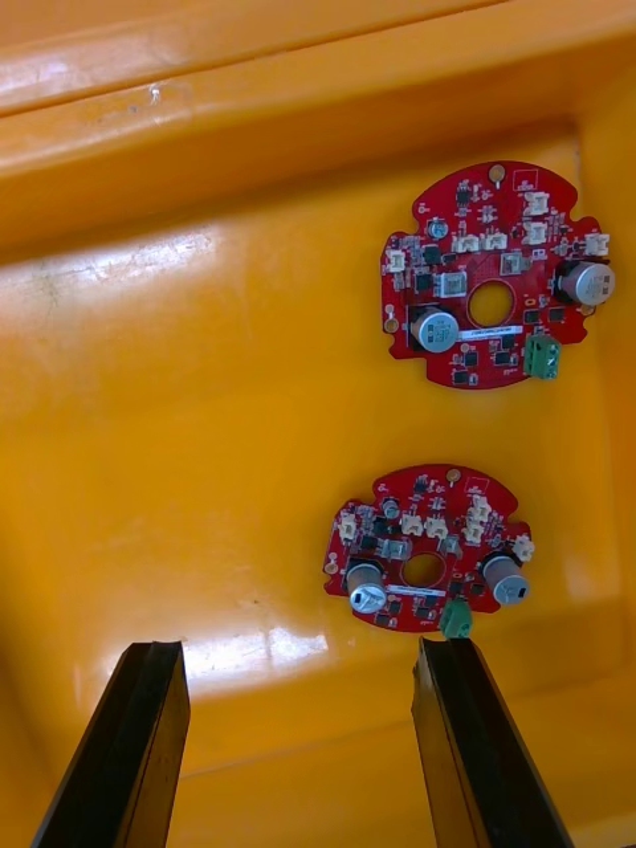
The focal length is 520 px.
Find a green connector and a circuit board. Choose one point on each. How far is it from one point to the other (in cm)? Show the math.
Green connector: at (542, 358), depth ≈ 21.1 cm
Circuit board: at (520, 228), depth ≈ 20.3 cm
Difference in the image plane ≈ 5.2 cm
Depth difference = 21.1 − 20.3 = 0.8 cm
Straight-line distance = √(difference in the image plane² + depth difference²) = √(5.2² + 0.8²) = 5.3 cm
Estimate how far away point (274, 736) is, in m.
0.26
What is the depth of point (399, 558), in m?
0.23
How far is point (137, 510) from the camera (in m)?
0.23
